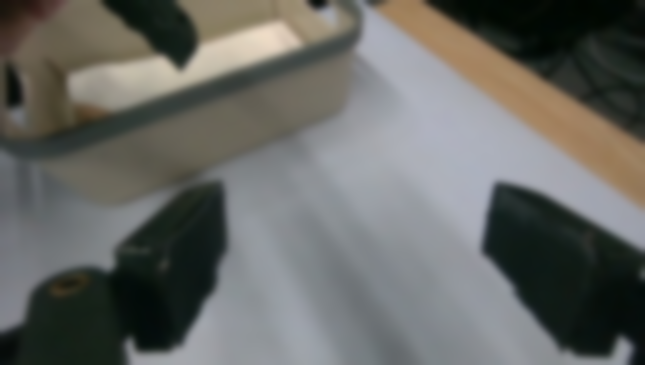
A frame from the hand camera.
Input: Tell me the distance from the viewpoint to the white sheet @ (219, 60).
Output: 34.8 cm
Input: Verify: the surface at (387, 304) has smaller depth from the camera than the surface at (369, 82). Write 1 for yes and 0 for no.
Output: 1
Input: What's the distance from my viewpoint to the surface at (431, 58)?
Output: 37.3 cm
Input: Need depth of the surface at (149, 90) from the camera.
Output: 32.0 cm
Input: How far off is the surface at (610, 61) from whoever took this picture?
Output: 133.4 cm
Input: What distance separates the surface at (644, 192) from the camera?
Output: 28.8 cm
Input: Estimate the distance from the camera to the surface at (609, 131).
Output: 33.0 cm
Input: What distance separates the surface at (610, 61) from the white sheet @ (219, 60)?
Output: 165.6 cm
